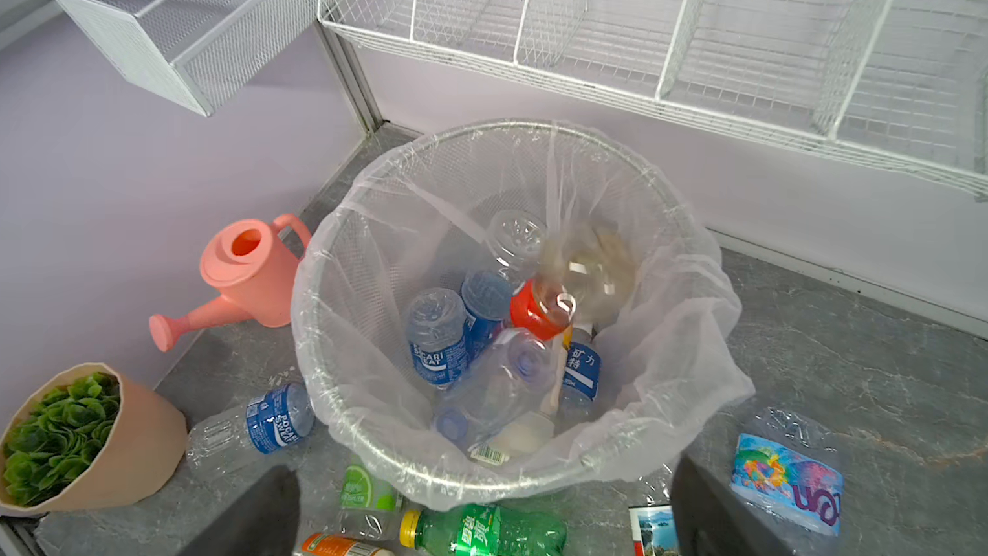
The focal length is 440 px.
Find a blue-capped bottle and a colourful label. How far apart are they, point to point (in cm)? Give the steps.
Blue-capped bottle: pixel (436, 308), depth ≈ 42.4 cm
Colourful label: pixel (798, 486), depth ≈ 39.4 cm
Difference in the image plane ≈ 36.2 cm
Depth difference = 42.4 − 39.4 = 3.0 cm
Distance = √(difference in the image plane² + depth difference²) = √(36.2² + 3.0²) = 36.3 cm
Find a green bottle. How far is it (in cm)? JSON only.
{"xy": [492, 545], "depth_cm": 39.9}
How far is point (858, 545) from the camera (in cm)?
40.4
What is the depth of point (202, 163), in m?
0.591
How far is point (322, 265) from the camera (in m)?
0.313
